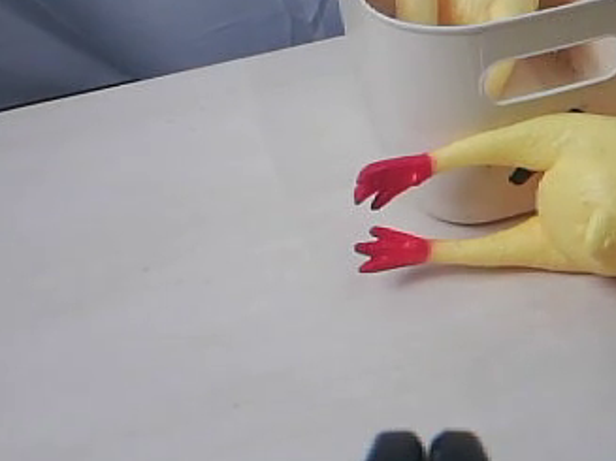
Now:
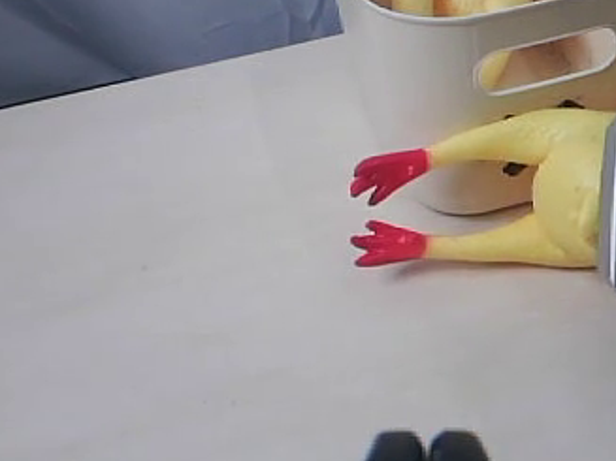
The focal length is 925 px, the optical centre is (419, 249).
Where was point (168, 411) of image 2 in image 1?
[174, 416]
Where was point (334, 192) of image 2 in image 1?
[335, 197]
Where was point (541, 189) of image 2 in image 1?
[546, 195]
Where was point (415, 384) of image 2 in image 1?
[420, 389]
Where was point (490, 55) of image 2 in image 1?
[496, 64]
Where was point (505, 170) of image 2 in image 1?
[511, 179]
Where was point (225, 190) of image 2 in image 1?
[228, 194]
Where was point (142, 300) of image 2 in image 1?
[147, 304]
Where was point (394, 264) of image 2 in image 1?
[397, 269]
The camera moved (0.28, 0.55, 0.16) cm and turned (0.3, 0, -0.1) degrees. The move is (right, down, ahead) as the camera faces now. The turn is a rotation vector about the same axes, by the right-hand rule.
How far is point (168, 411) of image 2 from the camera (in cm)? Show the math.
Same point in image 1: (174, 416)
Lens distortion: small
With the camera's turn undone = (174, 416) rotated by (-0.3, 0, 0.1) degrees = (173, 421)
Disparity in y = 421 - 411 = 10 px
Pixels from centre = 421 - 249 = 172 px
Depth = (focal length · move down - pixels from centre · move ahead) / disparity = (925 · 0.55 - 172 · 0.16) / 10 = (508.75 - 27.52) / 10 = 481.23 / 10 = 48.1 cm
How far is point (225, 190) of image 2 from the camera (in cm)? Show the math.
Same point in image 1: (228, 194)
Lens distortion: small
With the camera's turn undone = (228, 194) rotated by (-0.3, 0, 0.1) degrees = (228, 199)
Disparity in y = 199 - 190 = 9 px, too small to triangulate
Estimated depth ≈ 60.1 cm
